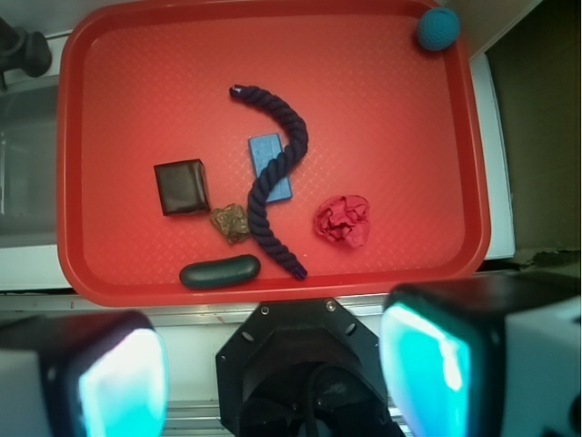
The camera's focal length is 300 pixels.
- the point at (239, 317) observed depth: 29.1cm.
